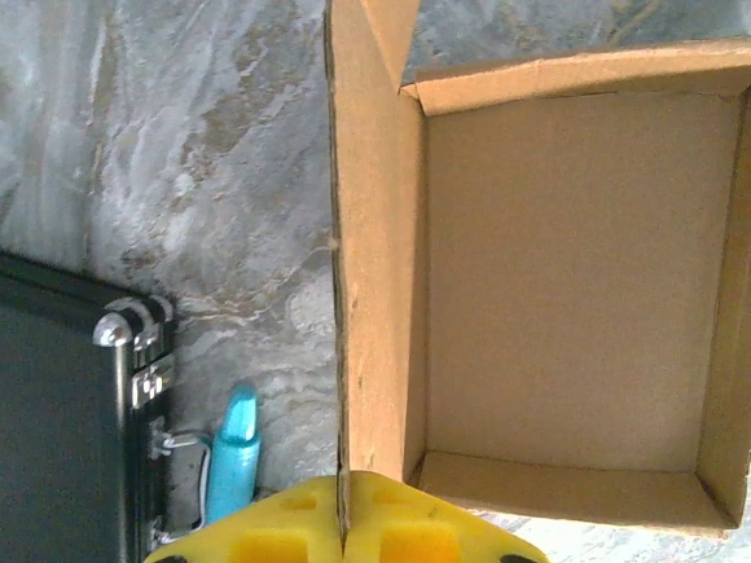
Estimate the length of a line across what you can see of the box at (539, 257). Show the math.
Actual span ≈ 20.4 cm
Edges: (539, 60), (539, 515)
Apparent span = 515 - 60 = 455 px
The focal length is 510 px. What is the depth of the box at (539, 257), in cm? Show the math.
Distance = focal length · actual span / apparent span = 510 · 20.4 / 455 = 22.9 cm
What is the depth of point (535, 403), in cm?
26.2
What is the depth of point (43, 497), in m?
0.378
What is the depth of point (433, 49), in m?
0.253
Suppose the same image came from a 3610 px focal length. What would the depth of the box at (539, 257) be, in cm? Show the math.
Distance = focal length · actual span / apparent span = 3610 · 20.4 / 455 = 161.9 cm
